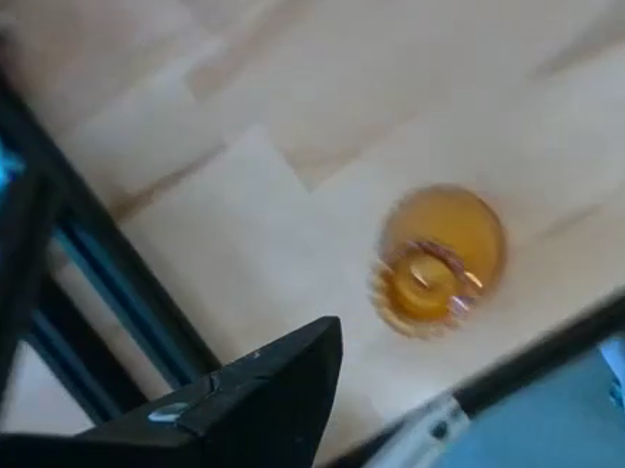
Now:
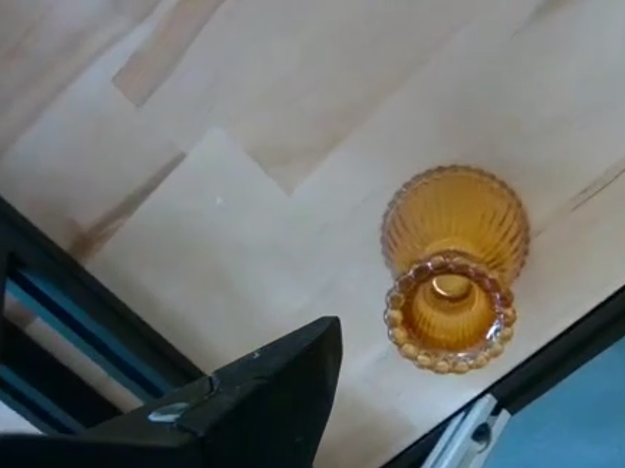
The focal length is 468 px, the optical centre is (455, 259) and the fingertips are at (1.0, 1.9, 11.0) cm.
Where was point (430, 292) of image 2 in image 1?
[412, 278]
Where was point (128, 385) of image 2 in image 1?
[137, 337]
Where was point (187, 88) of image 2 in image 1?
[241, 93]
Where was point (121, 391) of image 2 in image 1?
[129, 341]
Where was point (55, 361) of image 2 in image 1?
[78, 307]
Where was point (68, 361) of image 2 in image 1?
[88, 309]
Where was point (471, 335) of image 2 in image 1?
[437, 311]
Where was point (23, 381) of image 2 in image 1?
[53, 327]
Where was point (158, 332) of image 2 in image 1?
[170, 295]
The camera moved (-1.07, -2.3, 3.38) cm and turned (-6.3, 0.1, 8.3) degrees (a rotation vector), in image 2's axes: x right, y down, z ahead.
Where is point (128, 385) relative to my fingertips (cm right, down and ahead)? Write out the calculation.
Match in image 1: (137, 337)
Lens distortion: small
Corrected for the turn = (137, 337) rotated by (6.3, -0.1, -8.3) degrees = (152, 329)
Disparity in y = 329 - 385 = -56 px
Pixels from centre = 329 - 259 = 70 px
Depth = (focal length * move down - pixels from centre * move ahead) / disparity = (468 * (-2.3) - 70 * 3.38) / (-56) = (-1076.4 - 236.6) / (-56) = -1313 / (-56) = 23.4 cm
Right of the camera: about -16.7 cm
Down from the camera: about 6.3 cm
Offset = (right, down, depth) - fingertips = (-16.7, 6.3, 23.4) - (1.0, 1.9, 11.0) = (-17.7, 4.4, 12.4) cm
Is that point where the fingertips would close? no
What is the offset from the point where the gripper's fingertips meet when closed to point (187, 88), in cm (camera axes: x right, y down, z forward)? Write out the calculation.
Match in image 1: (241, 93)
Lens distortion: small
Corrected for the turn = (241, 93) rotated by (6.3, -0.1, -8.3) degrees = (204, 67)
Disparity in y = 67 - 88 = -21 px
Pixels from centre = 67 - 259 = -192 px
Depth = (focal length * move down - pixels from centre * move ahead) / disparity = (468 * (-2.3) - (-192) * 3.38) / (-21) = (-1076.4 - (-648.96)) / (-21) = -427.44 / (-21) = 20.4 cm
Right of the camera: about -11.8 cm
Down from the camera: about -7.6 cm
Offset = (right, down, depth) - fingertips = (-11.8, -7.6, 20.4) - (1.0, 1.9, 11.0) = (-12.8, -9.5, 9.4) cm
Is that point where the fingertips would close? no
